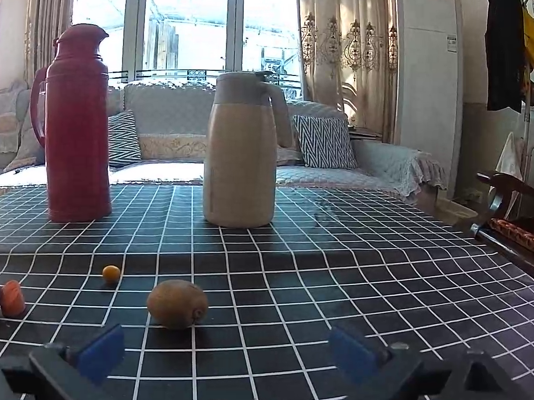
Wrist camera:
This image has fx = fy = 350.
Q: Would moving the red thermos near (78,125) leftward in the camera view bring it horizontally closer to the cream jug near (240,150)?
A: no
Q: To centre the red thermos near (78,125) in a zoomed-in view, which direction should the view window pan, right or left?
A: left
Q: First claim: the red thermos near (78,125) is not nearer the camera than the loose kiwi near (177,304). Second claim: the loose kiwi near (177,304) is not nearer the camera than the red thermos near (78,125). Which is accurate, the first claim or the second claim?
A: the first claim
